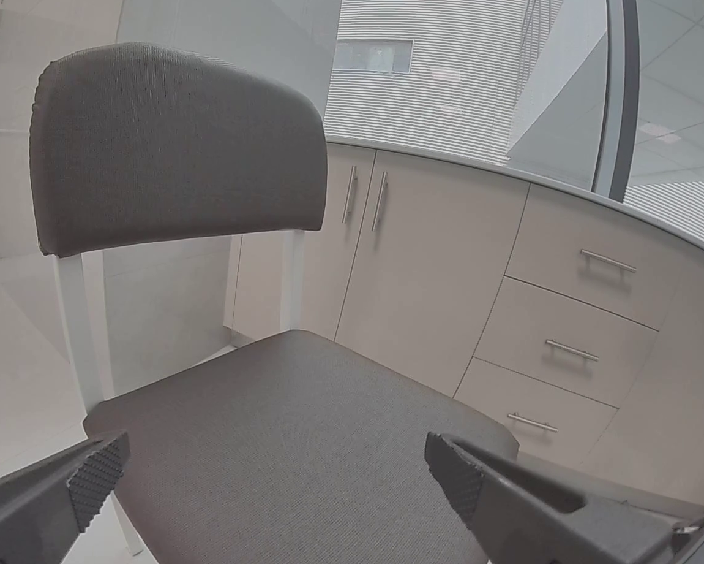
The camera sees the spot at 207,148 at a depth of 28.4 cm.
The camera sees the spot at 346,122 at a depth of 128.7 cm.
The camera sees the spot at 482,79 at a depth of 108.2 cm.
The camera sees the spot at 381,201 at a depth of 81.1 cm.
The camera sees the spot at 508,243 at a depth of 74.2 cm.
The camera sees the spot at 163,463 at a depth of 21.3 cm.
